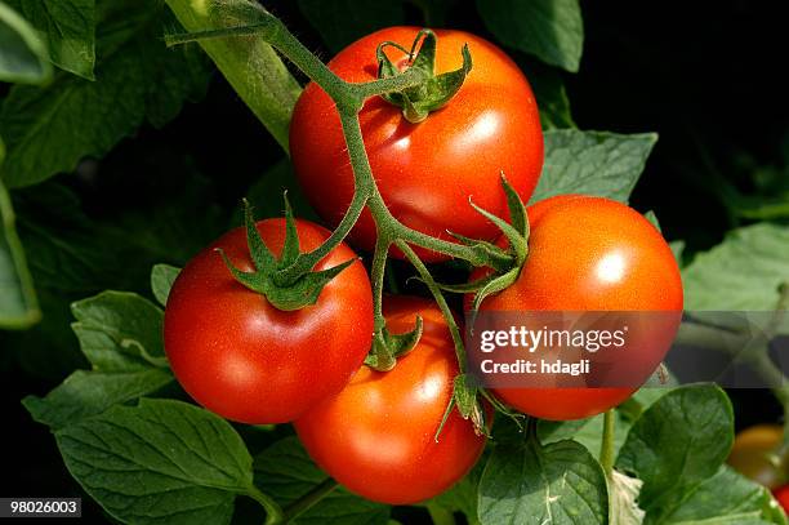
<question>closest to cam between point <160, 62> and the tomato calyx near <273, 265>?</question>
<answer>the tomato calyx near <273, 265></answer>
<question>Guess how far the green stem near <360, 168> is from the lens. (in cm)</question>
<answer>46.2 cm</answer>
<question>What depth would a depth sensor at the camera report for the tomato near <427, 146>, in cm?</question>
<answer>48.2 cm</answer>
